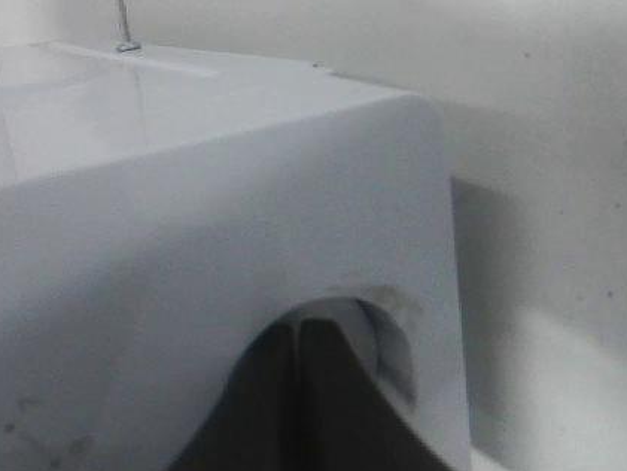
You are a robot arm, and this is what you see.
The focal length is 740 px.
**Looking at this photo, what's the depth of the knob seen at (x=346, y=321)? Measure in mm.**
119

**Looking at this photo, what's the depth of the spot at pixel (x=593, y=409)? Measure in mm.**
128

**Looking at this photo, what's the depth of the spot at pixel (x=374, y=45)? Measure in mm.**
161

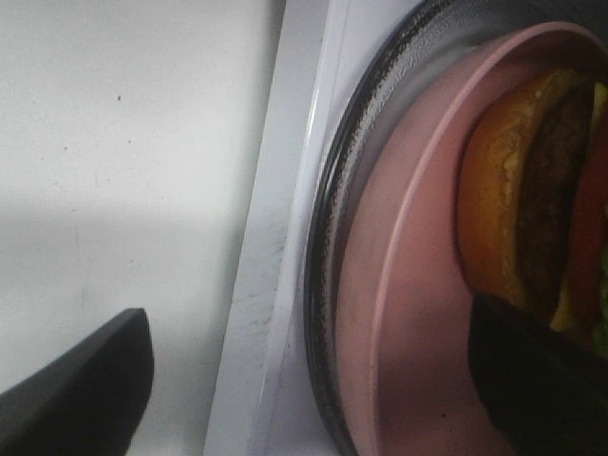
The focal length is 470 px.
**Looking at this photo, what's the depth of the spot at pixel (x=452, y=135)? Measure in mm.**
193

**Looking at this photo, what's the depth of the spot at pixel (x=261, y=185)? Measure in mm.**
175

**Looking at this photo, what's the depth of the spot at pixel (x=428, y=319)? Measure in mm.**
204

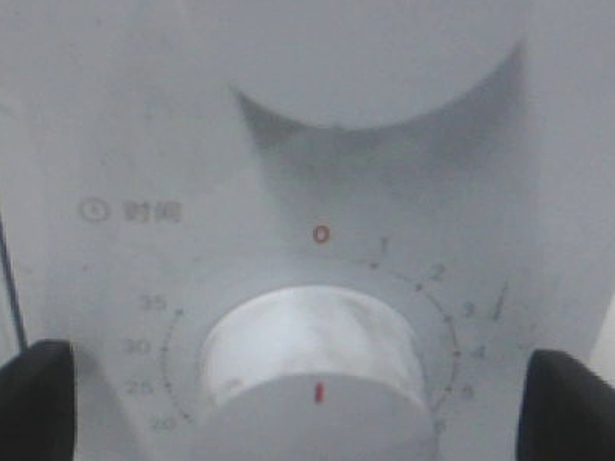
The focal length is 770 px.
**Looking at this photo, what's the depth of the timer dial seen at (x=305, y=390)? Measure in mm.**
109

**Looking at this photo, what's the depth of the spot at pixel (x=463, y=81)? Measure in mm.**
82

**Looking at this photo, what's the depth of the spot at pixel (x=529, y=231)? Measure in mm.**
114

